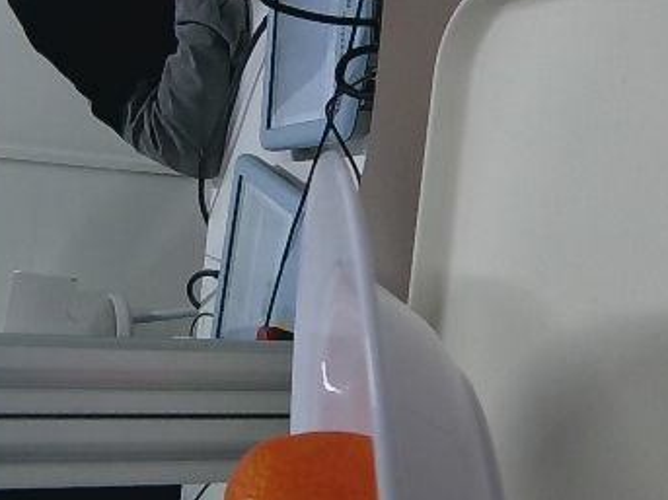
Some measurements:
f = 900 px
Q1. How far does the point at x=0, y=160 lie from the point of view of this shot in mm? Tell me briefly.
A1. Estimated at 2301mm.

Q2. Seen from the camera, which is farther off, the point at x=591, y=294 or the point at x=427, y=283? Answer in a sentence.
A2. The point at x=427, y=283 lies farther out.

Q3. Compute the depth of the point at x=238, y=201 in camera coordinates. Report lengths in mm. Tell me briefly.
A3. About 917mm.

